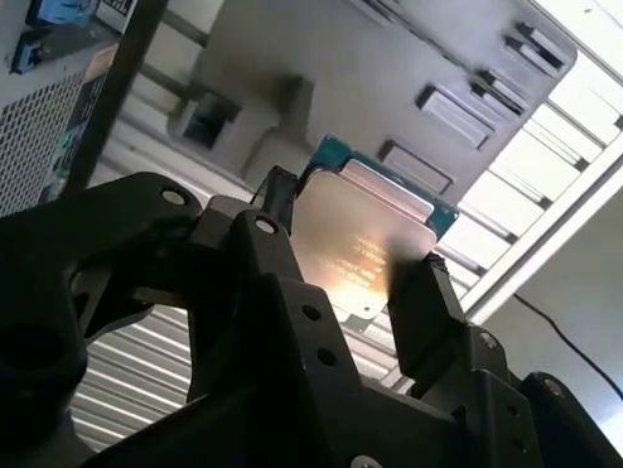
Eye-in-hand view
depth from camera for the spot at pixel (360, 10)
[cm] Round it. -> 33
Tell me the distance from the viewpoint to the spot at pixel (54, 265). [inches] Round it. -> 3
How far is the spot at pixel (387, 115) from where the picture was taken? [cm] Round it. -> 36
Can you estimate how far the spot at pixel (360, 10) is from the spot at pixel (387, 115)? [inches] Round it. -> 3
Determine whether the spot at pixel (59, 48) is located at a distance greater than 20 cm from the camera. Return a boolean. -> true
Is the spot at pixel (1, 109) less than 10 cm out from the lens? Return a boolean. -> false
